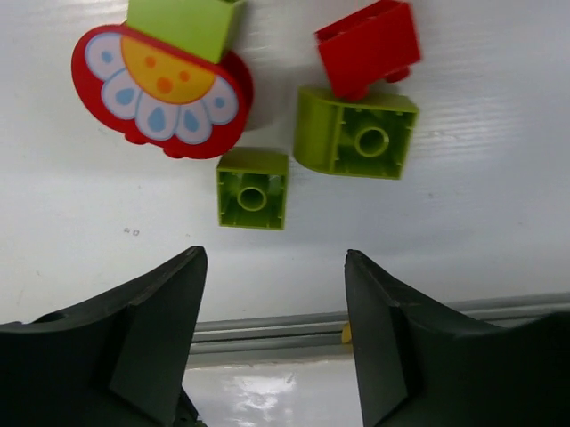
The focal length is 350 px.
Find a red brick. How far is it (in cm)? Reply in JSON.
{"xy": [370, 40], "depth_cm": 11.5}
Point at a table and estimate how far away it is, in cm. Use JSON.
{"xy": [481, 231], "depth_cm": 19.5}
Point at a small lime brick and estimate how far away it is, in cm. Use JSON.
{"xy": [251, 187], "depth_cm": 15.9}
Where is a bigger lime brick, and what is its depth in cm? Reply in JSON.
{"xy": [356, 133], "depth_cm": 14.3}
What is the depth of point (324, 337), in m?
0.26
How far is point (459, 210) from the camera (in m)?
0.19
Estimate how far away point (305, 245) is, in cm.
20.5
